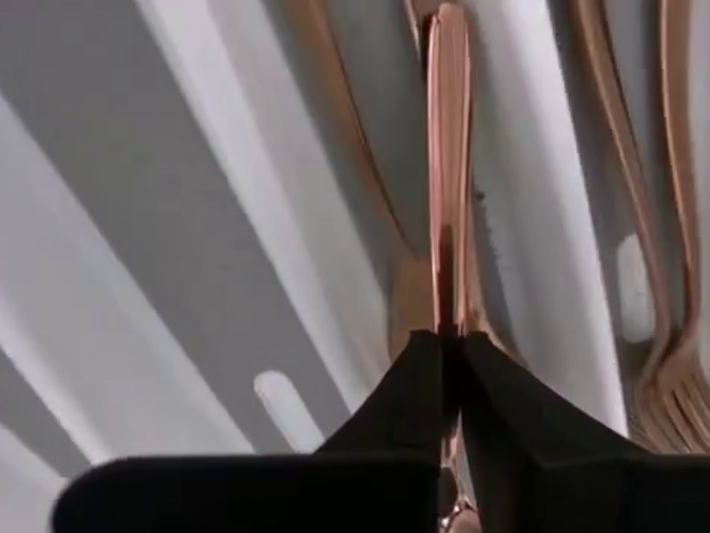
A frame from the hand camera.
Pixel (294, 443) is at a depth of 6.2in.
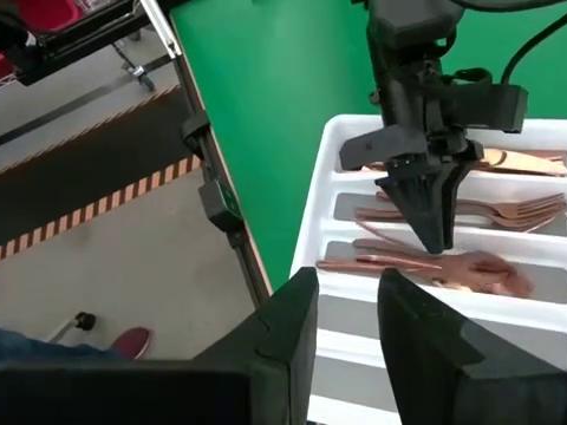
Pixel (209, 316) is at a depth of 57.8in.
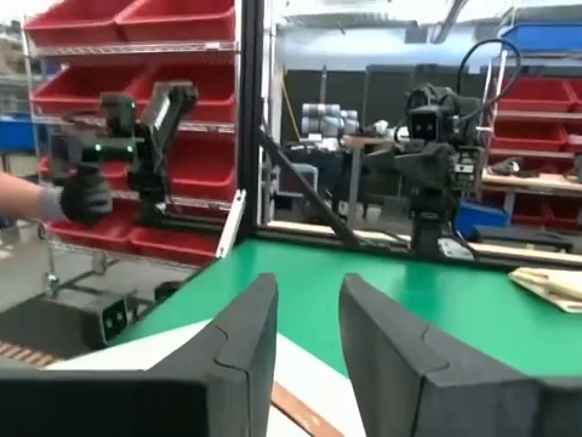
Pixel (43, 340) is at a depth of 80.2in.
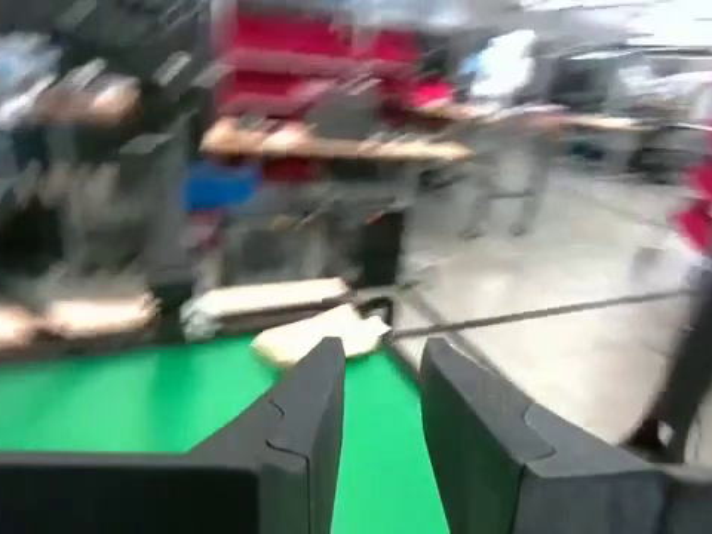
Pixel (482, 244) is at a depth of 150.6in.
